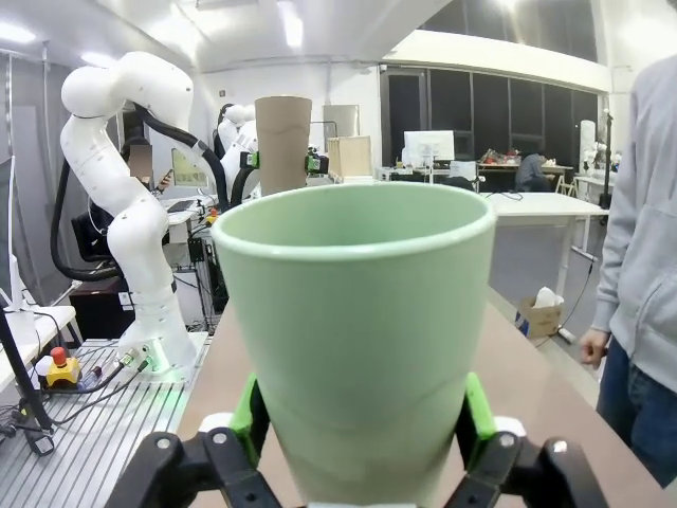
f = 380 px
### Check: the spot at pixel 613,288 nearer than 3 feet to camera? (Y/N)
Y

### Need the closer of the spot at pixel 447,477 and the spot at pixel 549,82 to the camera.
the spot at pixel 447,477

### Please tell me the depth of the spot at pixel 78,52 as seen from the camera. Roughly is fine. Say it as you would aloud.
eleven feet

